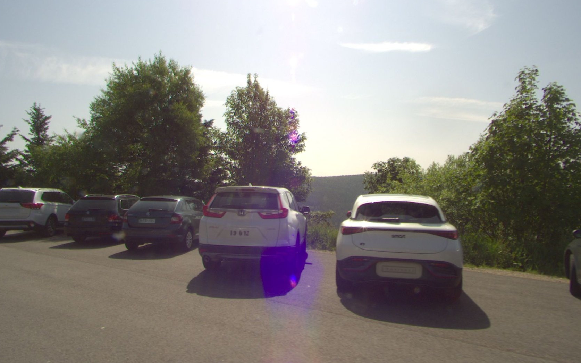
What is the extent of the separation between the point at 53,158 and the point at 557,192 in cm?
2298

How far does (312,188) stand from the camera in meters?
20.7

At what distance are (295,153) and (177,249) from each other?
39.8ft

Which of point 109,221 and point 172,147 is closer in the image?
point 109,221

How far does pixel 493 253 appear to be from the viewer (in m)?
8.44

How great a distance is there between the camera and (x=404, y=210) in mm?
5077

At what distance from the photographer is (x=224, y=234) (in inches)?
235

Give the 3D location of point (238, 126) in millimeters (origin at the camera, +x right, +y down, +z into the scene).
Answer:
(-3094, -3184, 20402)

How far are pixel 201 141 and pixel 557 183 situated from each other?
1500 cm

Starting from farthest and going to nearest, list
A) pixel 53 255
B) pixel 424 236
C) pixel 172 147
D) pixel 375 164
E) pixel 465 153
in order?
pixel 172 147 > pixel 375 164 > pixel 465 153 > pixel 53 255 > pixel 424 236

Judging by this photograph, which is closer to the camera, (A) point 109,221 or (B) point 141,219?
(B) point 141,219

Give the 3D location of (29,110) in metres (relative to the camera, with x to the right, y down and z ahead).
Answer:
(-21.03, -5.45, 27.44)

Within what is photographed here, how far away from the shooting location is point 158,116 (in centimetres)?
1750

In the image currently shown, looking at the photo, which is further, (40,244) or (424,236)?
(40,244)

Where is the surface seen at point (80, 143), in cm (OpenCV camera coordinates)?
(-1242, -214, 2011)

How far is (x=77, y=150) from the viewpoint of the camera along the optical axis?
18.3 meters

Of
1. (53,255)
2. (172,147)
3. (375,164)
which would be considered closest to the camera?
(53,255)

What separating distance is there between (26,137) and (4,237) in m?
20.5

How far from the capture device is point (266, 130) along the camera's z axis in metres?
19.6

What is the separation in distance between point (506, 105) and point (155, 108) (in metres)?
15.0

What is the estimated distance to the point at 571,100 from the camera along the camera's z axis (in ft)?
30.9

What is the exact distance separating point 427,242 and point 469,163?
7.17m

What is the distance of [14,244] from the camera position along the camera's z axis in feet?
32.0
